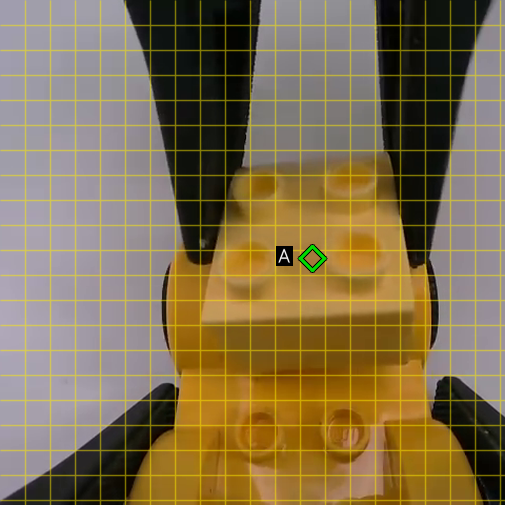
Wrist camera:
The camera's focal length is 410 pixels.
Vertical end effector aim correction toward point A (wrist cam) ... Up.
